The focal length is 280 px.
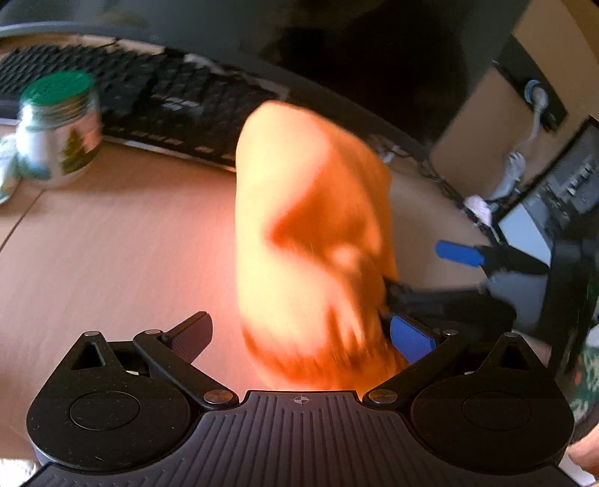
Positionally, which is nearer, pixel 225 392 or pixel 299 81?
pixel 225 392

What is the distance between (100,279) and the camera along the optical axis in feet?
0.497

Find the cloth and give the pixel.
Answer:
(311,244)

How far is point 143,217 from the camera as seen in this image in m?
0.193

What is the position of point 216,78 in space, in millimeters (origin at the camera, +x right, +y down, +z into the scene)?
(-94, -188, 260)

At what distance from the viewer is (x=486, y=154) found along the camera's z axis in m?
0.502

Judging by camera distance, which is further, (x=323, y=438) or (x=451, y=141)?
(x=451, y=141)

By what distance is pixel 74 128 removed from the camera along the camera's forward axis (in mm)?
135

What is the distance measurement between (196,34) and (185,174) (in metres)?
0.154

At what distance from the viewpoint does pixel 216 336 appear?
0.566 feet

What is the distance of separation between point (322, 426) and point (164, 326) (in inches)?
5.55

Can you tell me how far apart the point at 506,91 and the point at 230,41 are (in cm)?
51.4

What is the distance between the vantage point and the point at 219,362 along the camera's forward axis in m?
0.163

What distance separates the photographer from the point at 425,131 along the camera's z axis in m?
0.290

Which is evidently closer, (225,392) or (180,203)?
(225,392)

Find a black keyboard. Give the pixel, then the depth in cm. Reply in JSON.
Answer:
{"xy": [168, 100], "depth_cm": 23.1}

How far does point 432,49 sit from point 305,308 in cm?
29.5

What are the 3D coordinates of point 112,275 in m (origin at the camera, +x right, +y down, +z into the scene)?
(-0.128, 0.018, 0.158)

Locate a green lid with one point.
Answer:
(58, 88)

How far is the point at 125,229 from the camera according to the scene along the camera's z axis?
18.0 centimetres
